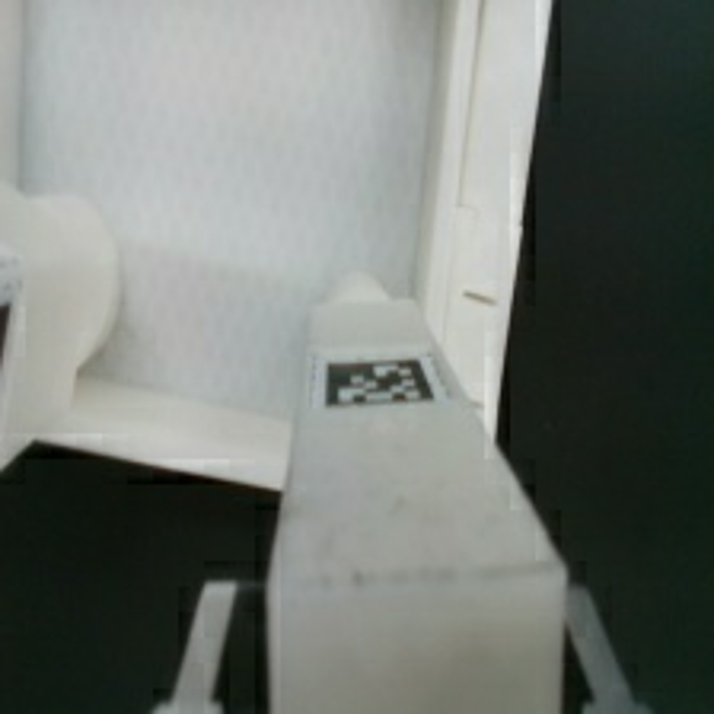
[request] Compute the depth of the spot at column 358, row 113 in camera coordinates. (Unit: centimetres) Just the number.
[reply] 17.8
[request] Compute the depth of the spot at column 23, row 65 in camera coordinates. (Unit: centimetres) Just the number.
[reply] 16.9
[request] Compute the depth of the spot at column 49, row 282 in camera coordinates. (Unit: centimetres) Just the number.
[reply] 12.8
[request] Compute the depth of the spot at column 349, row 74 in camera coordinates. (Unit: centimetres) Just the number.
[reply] 17.7
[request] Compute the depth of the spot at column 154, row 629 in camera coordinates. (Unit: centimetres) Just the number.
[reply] 19.6
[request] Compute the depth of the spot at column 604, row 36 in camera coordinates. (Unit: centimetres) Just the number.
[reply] 18.3
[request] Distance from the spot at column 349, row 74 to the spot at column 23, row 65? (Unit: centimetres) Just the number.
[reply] 10.9
